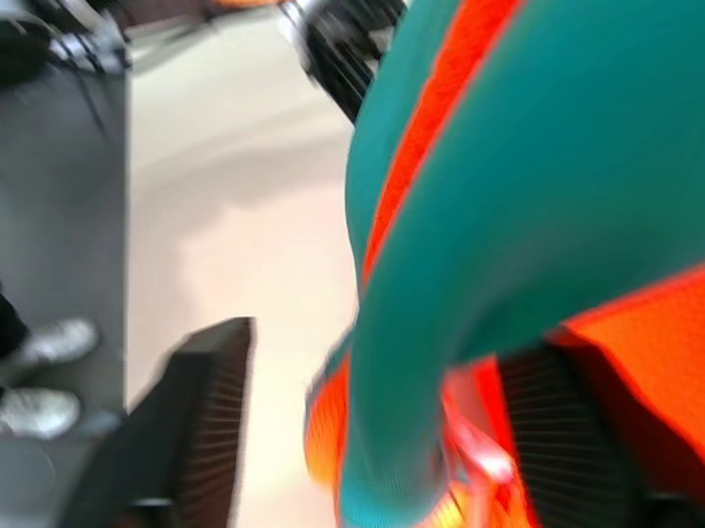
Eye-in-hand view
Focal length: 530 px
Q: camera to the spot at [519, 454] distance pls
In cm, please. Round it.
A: 9 cm
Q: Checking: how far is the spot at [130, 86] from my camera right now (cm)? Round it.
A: 54 cm
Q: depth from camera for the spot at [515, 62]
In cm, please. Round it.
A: 7 cm
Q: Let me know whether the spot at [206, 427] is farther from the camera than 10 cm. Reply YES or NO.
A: NO
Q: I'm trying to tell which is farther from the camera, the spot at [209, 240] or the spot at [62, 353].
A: The spot at [62, 353]
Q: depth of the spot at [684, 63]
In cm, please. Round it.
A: 7 cm
